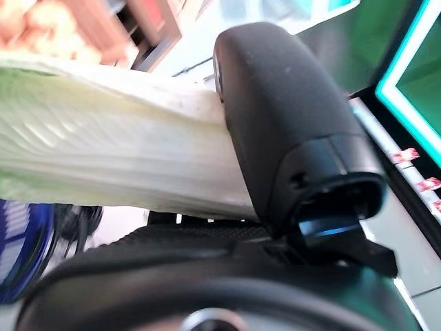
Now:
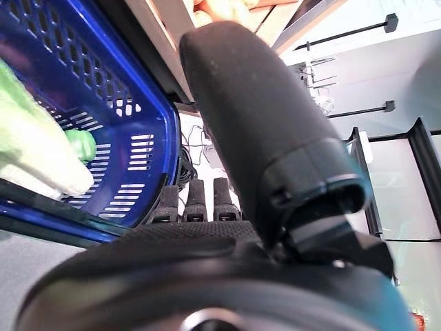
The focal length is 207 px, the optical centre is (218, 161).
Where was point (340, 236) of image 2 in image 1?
on the gripper
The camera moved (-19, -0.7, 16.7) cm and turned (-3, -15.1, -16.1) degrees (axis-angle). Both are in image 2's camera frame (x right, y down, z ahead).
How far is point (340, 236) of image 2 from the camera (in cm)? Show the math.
In image 1: it moves with the camera, so can't triangulate
Depth ≈ 5.4 cm
